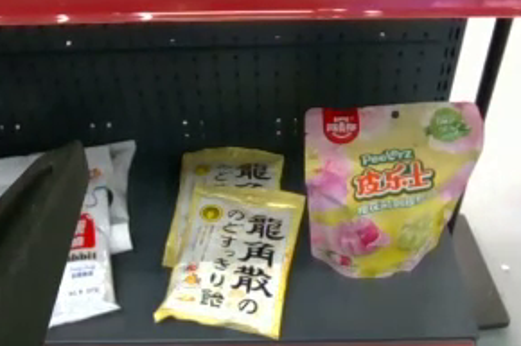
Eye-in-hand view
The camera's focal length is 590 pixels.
After a horizontal flip (left swapped with right), which half of the image would the yellow pack be in, left or right? -> Left
To swap the yellow packet @ (229, 273) and the yellow pack, which way should someone at the camera slide the yellow pack, left or right? -> Left
Once the picture is rotated 180 degrees, which would have the larger top-origin y pixel value, the yellow packet @ (229, 273) or the yellow pack? -> The yellow pack
